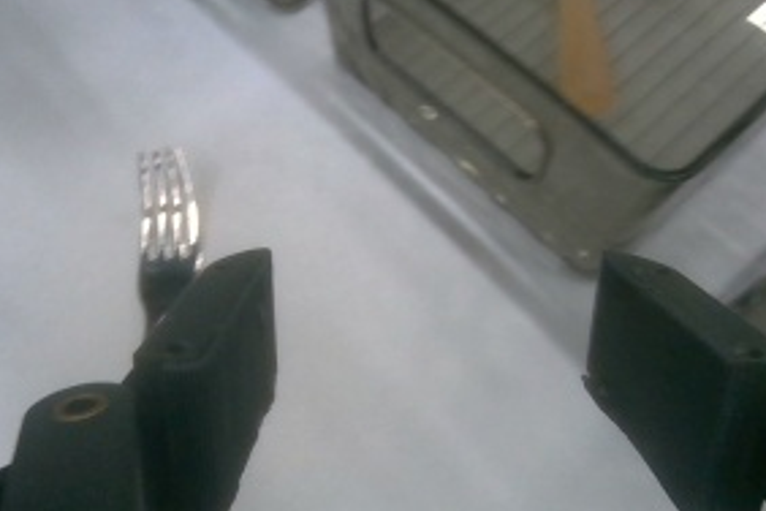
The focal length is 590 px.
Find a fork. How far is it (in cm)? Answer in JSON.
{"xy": [169, 224], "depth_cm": 23.6}
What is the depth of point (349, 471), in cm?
19.4
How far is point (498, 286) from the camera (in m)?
0.215
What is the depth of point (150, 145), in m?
0.251
